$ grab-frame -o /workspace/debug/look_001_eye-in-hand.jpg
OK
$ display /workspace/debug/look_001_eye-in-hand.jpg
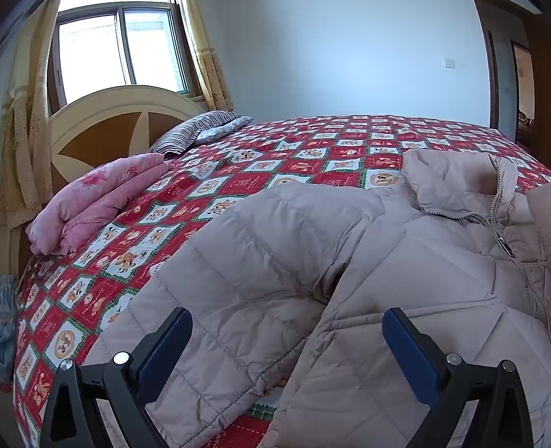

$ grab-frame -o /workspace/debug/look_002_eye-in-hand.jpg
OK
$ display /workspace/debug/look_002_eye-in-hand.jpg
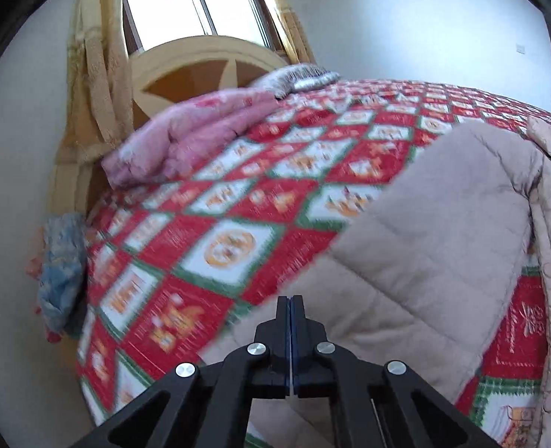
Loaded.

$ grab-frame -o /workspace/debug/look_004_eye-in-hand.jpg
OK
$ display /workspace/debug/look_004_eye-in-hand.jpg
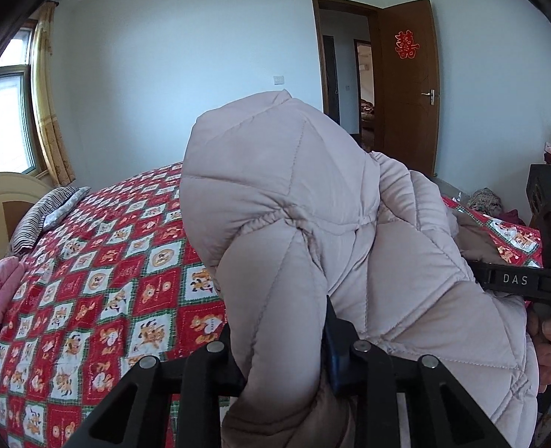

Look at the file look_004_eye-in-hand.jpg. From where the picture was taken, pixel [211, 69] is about 1.697 m away.
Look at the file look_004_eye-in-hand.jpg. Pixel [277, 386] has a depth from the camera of 0.064 m.
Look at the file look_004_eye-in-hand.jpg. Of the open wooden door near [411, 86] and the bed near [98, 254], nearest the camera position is the bed.
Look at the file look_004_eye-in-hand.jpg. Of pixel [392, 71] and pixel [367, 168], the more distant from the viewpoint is pixel [392, 71].
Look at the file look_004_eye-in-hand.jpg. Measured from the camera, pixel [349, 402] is 0.064 m away.
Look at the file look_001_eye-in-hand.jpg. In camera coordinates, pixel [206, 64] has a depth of 1.430 m.
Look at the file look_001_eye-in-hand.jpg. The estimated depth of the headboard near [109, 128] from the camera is 0.924 m.
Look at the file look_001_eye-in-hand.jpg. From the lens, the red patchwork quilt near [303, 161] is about 0.551 m away.
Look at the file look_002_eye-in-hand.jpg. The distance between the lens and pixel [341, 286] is 0.137 m.
